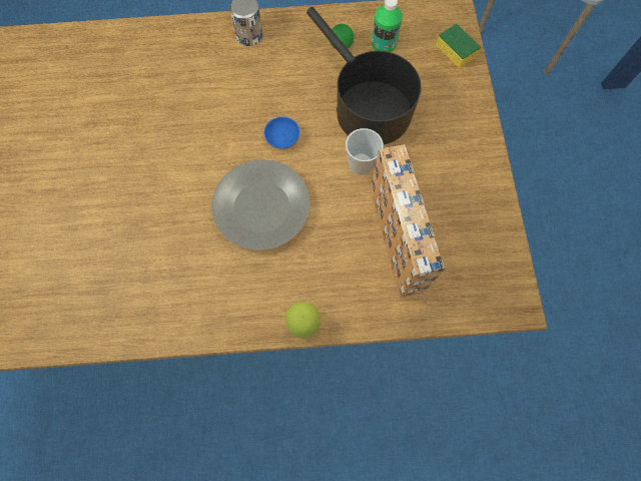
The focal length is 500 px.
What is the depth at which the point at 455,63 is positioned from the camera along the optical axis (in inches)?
52.83

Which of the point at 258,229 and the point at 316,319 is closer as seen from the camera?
the point at 316,319

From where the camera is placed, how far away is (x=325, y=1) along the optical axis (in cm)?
257.4

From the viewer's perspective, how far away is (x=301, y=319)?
1047 millimetres

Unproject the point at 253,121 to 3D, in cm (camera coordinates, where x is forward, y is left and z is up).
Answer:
(128.7, 17.3, 30.7)

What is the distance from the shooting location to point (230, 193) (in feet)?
3.970

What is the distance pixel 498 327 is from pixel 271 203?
23.30 inches

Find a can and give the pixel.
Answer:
[246,21]

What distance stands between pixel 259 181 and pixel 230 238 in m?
0.168

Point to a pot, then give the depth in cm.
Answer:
(373, 89), 131.4 cm

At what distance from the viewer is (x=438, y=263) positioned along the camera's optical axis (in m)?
0.955

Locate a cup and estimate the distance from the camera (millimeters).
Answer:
(363, 149), 1237 millimeters

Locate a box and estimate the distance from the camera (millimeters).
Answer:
[405, 222], 982 millimeters

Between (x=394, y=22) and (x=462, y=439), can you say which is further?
(x=462, y=439)

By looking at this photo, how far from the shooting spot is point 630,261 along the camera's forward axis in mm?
2115

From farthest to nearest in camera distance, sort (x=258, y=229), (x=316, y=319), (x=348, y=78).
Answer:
(x=348, y=78), (x=258, y=229), (x=316, y=319)

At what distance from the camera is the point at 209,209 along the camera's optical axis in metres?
1.206

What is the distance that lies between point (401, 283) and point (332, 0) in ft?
6.555

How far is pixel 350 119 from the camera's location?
3.930ft

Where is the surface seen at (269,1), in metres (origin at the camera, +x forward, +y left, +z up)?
(2.575, 0.263, 1.235)

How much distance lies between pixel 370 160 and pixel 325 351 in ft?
3.467
